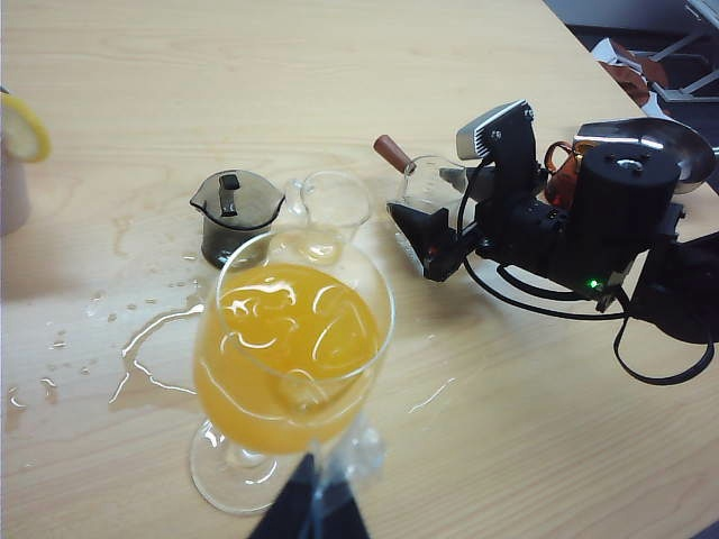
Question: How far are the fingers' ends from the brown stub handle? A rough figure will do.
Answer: 0.43 m.

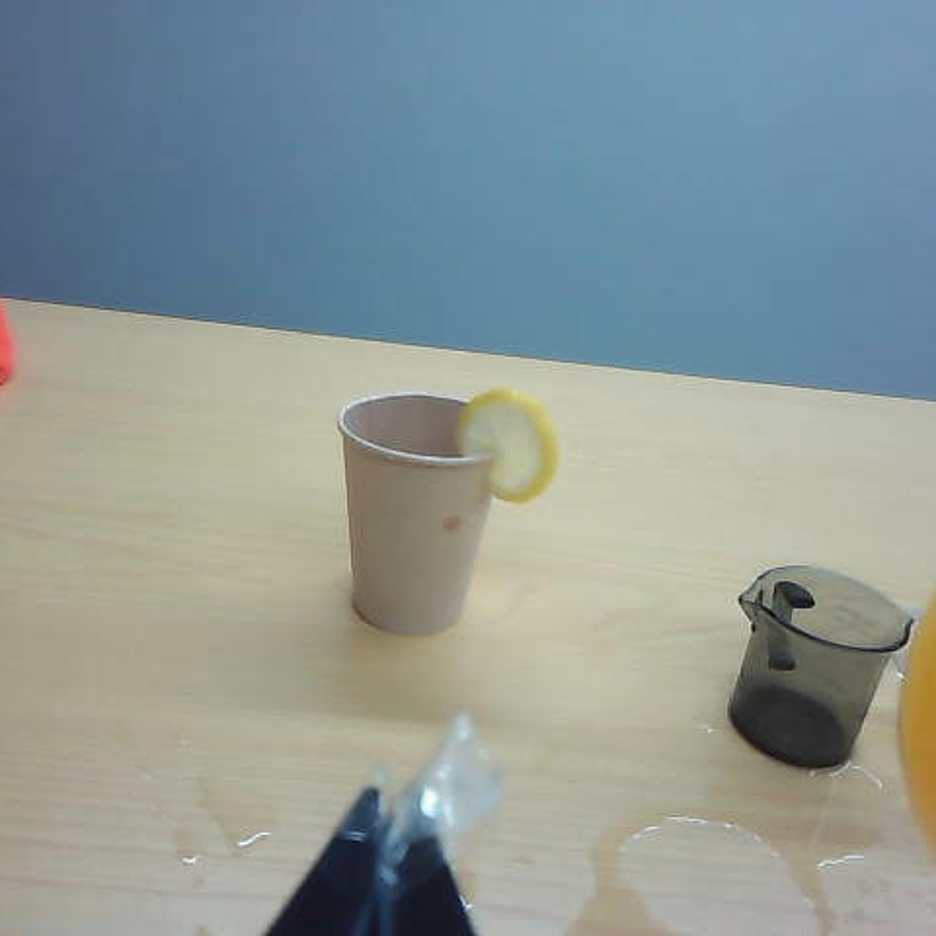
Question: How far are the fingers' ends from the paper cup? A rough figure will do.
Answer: 0.27 m.

